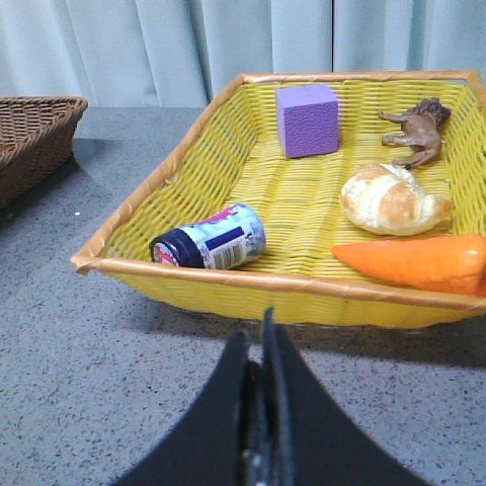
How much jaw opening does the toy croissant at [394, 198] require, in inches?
3.0 in, roughly.
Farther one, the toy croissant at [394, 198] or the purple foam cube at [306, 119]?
I think the purple foam cube.
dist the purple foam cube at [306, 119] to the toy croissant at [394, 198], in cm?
It comes to 17.4 cm.
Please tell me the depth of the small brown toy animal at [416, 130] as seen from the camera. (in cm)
Depth: 52.8 cm.
